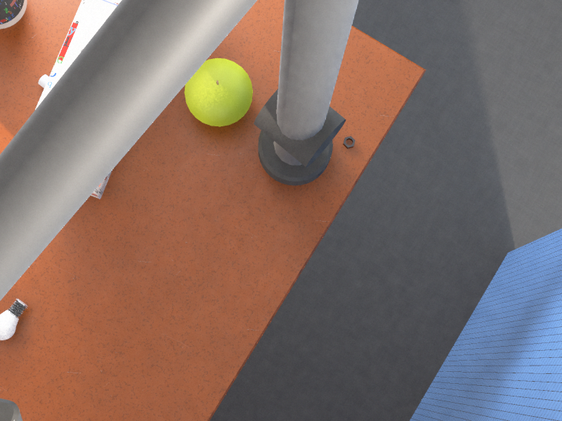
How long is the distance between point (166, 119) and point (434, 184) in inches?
31.34

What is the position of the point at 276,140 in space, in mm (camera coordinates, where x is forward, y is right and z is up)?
(1066, -5, 73)

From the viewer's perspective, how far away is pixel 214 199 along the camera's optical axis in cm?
120.3

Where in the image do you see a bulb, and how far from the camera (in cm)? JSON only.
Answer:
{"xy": [10, 319], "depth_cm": 115.1}

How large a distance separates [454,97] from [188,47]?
148.0cm

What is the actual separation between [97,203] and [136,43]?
2.393 feet

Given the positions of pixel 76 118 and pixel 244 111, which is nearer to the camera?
pixel 76 118

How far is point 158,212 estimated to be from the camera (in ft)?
3.932

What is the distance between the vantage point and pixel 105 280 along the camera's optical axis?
1184mm

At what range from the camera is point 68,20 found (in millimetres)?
1231

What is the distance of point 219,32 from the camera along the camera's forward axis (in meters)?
0.491

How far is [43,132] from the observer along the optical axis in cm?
51.5

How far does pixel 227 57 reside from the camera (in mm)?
1230

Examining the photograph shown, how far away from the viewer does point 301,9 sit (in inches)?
26.46

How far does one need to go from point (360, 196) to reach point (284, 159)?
0.733 meters

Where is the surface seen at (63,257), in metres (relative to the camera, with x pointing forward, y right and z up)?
(1.187, -0.254, -0.055)

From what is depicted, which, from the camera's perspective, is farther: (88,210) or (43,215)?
(88,210)

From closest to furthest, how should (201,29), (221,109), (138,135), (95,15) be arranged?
(201,29) < (138,135) < (95,15) < (221,109)
